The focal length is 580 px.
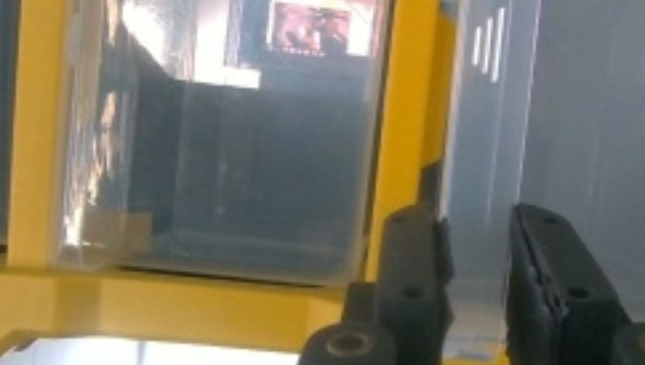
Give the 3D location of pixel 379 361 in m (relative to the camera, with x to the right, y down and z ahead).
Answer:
(0.007, 0.021, 0.065)

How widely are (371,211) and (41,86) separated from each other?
9.1 cm

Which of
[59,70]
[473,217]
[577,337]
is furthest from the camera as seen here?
[59,70]

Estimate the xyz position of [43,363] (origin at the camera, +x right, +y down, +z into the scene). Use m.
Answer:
(-0.851, 0.566, 1.907)

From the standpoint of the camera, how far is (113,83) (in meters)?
0.168

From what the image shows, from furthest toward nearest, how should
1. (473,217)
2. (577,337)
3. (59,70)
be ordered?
(59,70), (473,217), (577,337)

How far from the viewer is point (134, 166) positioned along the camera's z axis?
0.563 ft

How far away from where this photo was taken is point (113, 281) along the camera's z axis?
0.161 metres

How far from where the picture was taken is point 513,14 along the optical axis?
90 mm

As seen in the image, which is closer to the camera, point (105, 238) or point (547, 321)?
point (547, 321)

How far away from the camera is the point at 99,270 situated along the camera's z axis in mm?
165

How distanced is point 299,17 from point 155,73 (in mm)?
43

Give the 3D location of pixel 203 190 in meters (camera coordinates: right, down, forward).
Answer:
(-0.032, 0.003, 0.170)

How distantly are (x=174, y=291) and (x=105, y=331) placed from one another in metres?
0.021

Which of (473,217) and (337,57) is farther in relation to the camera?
(337,57)

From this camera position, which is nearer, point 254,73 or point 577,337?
point 577,337

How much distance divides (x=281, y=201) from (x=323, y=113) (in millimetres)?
28

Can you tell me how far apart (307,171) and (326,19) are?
4.3 centimetres

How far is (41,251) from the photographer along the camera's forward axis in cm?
16.2

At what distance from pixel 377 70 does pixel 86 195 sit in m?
0.085

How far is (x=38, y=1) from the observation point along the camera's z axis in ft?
0.533

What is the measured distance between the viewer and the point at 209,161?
0.558 feet

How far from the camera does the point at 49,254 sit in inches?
6.35
